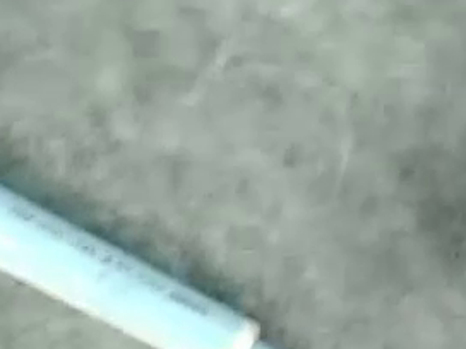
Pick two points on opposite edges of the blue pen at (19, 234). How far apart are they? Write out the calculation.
Physical size ≈ 1.4 cm
Edge pixels: (0, 271), (35, 206)
Size in pixels = √((35 − 0)² + (271 − 206)²) = 74 px
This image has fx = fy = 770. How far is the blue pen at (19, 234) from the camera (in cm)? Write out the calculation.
Distance from the camera = focal length × physical size / size in pixels = 770 × 1.4 / 74 = 14.6 cm
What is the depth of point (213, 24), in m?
0.132
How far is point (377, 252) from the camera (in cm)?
14.6
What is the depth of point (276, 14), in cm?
13.2
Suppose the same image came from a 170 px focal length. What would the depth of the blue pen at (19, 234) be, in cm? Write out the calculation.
Distance from the camera = focal length × physical size / size in pixels = 170 × 1.4 / 74 = 3.2 cm
